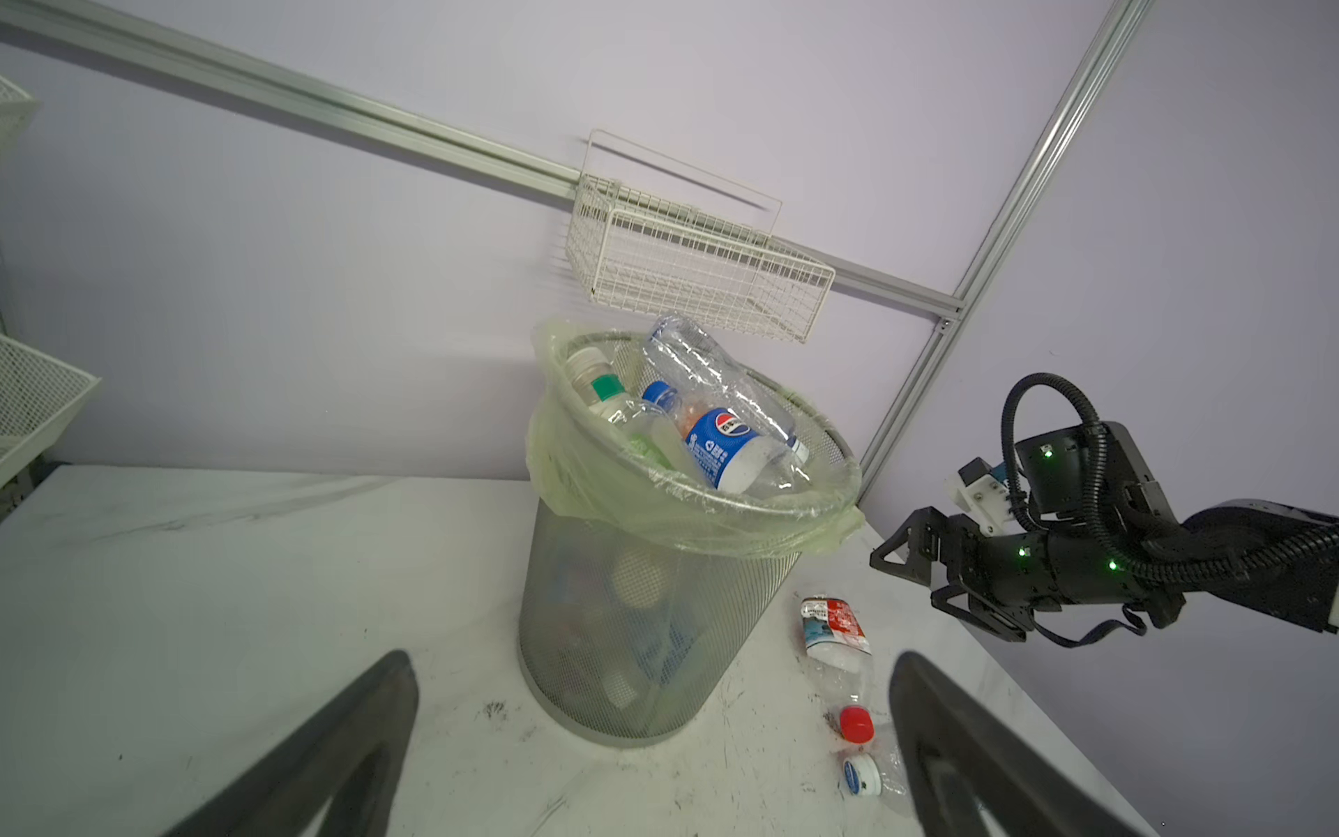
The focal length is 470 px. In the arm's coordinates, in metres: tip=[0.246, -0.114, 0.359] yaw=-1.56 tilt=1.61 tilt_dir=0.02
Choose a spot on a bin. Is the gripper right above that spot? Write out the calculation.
Bin: at (662, 562)
Where the gripper would land: below the image
Gap right in the image: about 0.043 m
Gap up in the image: about 0.186 m
Image right, in the arm's axes = (cos(yaw), sin(yaw)) = (cos(-1.56), sin(-1.56)) = (0.011, -1.000)
Image up, in the arm's axes = (-sin(yaw), cos(yaw)) = (1.000, 0.011)
Move = gap right * image right + gap up * image up = 0.043 * (0.011, -1.000) + 0.186 * (1.000, 0.011) = (0.186, -0.041) m
Goal = tip + move = (0.246, -0.114) + (0.186, -0.041) = (0.432, -0.155) m
Distance to move = sqrt(0.186^2 + (-0.041)^2) = 0.190 m
Lined up (within 0.02 m)? 0.190 >= 0.02, so no
